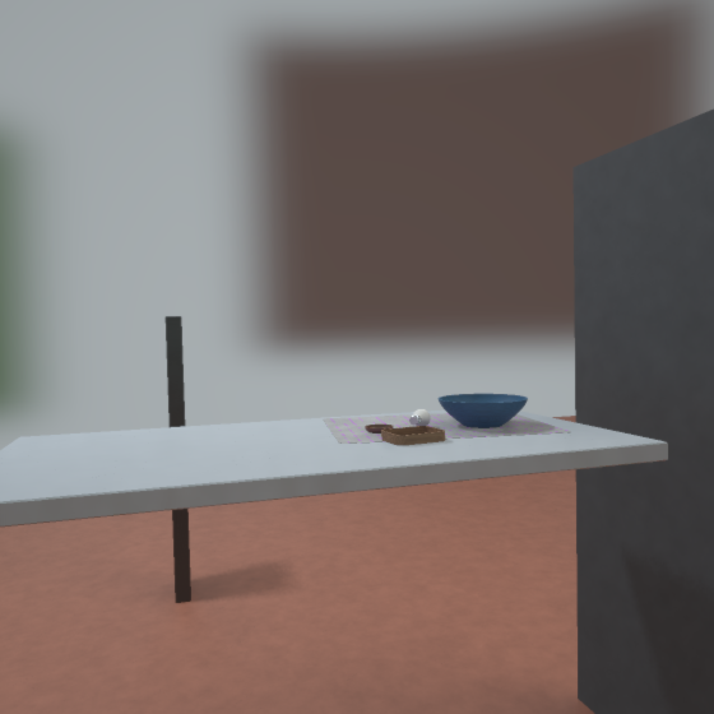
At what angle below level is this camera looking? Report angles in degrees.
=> 2°
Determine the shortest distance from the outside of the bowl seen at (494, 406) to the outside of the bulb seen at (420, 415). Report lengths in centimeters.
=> 2.8 centimeters
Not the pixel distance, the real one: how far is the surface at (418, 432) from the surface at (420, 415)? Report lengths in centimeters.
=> 7.9 centimeters
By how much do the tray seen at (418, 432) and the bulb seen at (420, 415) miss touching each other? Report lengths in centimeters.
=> 5.3 centimeters
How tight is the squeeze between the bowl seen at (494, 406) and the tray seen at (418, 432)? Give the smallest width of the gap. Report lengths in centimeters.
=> 7.6 centimeters
